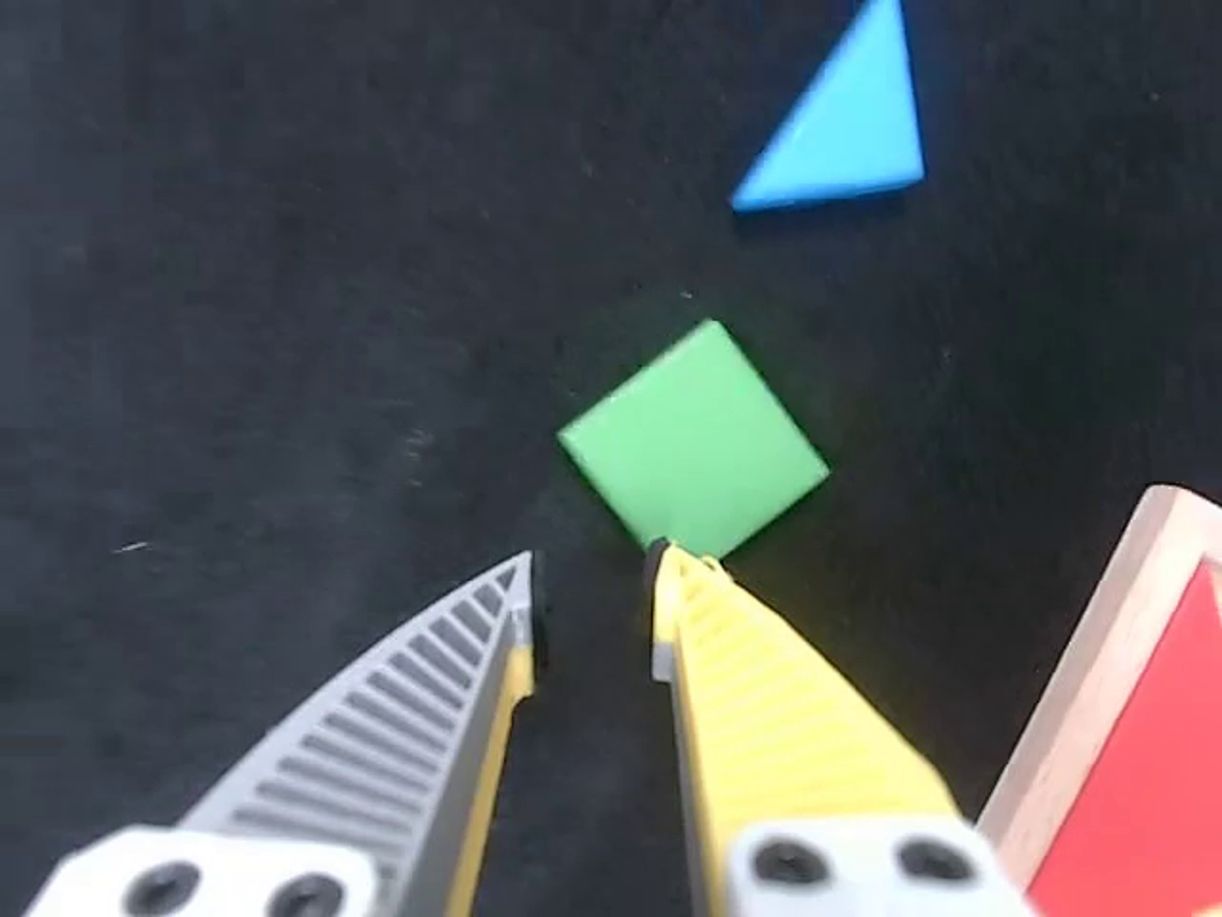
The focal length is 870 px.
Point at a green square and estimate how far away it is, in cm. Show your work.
Location: (697, 438)
Endpoints: (634, 374), (755, 534)
Span in the image = sqrt((755 - 634)^2 + (534 - 374)^2) = 201 px
True span: about 3.6 cm
Depth = focal length * true span / span in the image = 870 * 3.6 / 201 = 15.6 cm
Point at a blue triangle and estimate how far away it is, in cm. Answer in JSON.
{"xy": [842, 123], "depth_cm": 15.5}
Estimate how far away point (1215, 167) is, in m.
0.171
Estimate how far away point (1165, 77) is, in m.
0.169
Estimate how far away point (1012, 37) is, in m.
0.165
